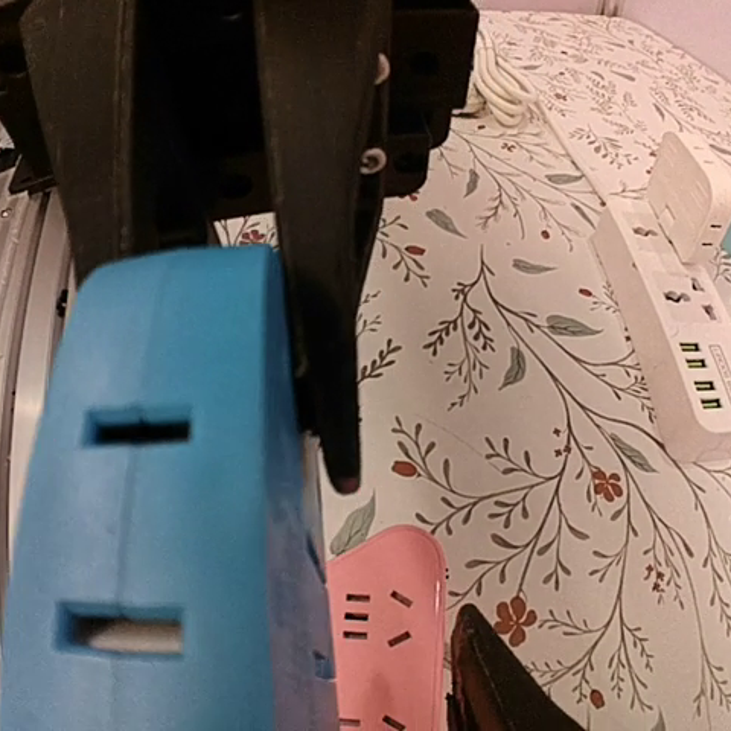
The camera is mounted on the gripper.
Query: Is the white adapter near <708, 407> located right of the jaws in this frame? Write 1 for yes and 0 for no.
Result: 1
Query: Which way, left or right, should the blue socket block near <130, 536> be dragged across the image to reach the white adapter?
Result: Right
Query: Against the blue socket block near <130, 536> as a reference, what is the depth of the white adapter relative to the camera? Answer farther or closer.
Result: Farther
